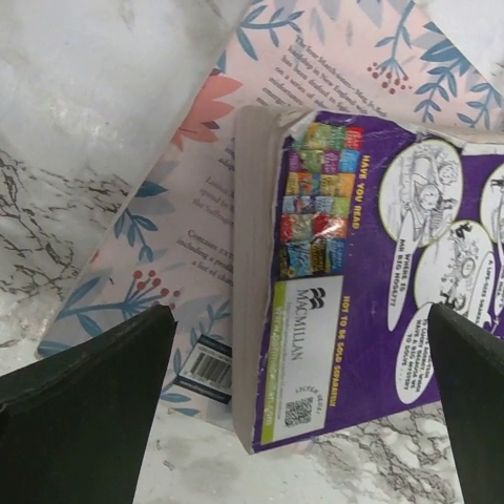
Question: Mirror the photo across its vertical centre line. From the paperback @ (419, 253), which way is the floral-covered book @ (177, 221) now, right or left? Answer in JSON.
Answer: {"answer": "right"}

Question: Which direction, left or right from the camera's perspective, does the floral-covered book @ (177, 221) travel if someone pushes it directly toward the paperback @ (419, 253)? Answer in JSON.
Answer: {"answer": "right"}

